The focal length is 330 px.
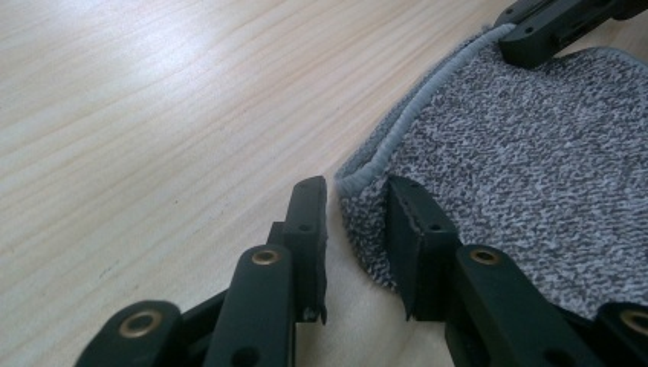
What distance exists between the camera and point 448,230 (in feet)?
0.235

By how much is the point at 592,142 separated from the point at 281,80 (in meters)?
0.124

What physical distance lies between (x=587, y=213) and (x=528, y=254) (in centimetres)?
2.5

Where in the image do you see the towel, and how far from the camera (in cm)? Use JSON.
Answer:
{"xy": [518, 176], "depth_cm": 10.5}

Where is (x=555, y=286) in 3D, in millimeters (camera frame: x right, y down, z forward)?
(61, 27, 87)

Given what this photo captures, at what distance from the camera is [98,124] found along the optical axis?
131 millimetres

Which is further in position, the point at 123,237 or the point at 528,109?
the point at 528,109

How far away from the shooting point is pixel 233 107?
0.141 metres

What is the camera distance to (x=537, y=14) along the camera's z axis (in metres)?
0.150

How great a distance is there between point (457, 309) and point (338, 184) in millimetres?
47

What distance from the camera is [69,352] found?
3.59 inches

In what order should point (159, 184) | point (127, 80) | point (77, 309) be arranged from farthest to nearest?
point (127, 80) > point (159, 184) > point (77, 309)

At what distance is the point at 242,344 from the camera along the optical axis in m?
0.049

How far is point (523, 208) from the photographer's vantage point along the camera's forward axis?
0.323ft

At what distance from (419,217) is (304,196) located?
0.098ft

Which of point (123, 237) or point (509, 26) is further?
point (509, 26)

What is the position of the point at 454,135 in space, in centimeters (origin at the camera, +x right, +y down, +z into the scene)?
(4.6, -1.7, 11.8)

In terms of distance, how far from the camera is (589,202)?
100 millimetres
